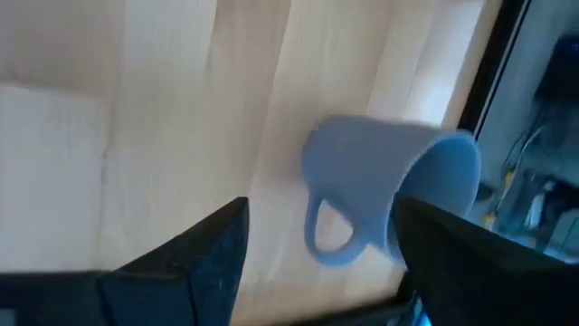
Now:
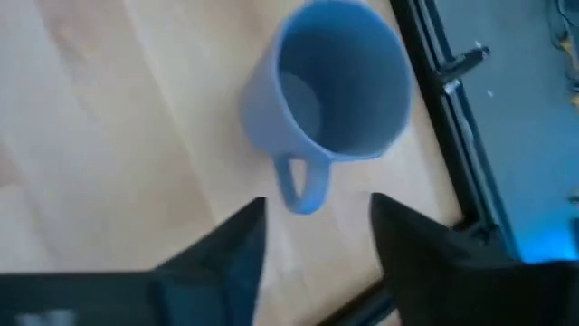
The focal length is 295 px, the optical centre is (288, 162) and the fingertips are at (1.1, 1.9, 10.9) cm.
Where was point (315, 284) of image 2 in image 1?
[279, 297]
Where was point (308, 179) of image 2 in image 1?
[346, 245]
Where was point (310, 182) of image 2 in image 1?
[345, 247]
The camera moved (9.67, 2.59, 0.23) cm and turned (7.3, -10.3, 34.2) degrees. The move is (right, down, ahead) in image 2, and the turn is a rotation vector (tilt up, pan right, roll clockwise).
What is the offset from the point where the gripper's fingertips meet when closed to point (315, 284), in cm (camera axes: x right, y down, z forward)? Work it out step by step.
Match in image 1: (279, 297)
Lens distortion: small
Corrected for the turn = (279, 297) rotated by (-7.3, 10.3, -34.2) degrees = (429, 312)
Parallax in x = 429 − 315 = 114 px
Pixels from centre = 429 − 288 = 141 px
Depth = (focal length × move right − pixels from centre × move ahead) / parallax = (295 × 9.67 − 141 × 0.23) / 114 = (2852.65 − 32.43) / 114 = 2820.22 / 114 = 24.7 cm
Right of the camera = (x − centre x) × depth / focal length = (315 − 288) × 24.7 / 295 = 2.3 cm
Down from the camera = (y − centre y) × depth / focal length = (284 − 162) × 24.7 / 295 = 10.2 cm
Offset = (right, down, depth) − fingertips = (2.3, 10.2, 24.7) − (1.1, 1.9, 10.9) = (1.2, 8.3, 13.8) cm
Would the fingertips close on that exact spot? no
